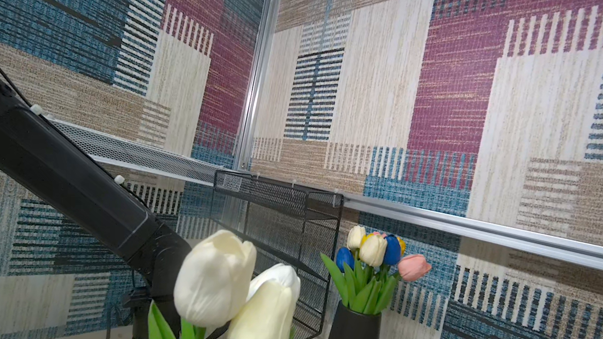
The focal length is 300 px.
Were the photo printed and hung upside down on a wall, which of the cream tulip at (x=258, y=333) or the taller white tulip at (x=213, y=279) would be seen nearer the ceiling? Answer: the cream tulip
Measuring distance in pixels from the image's bottom edge, which of the cream tulip at (x=258, y=333) or the taller white tulip at (x=213, y=279) is closer? Answer: the cream tulip
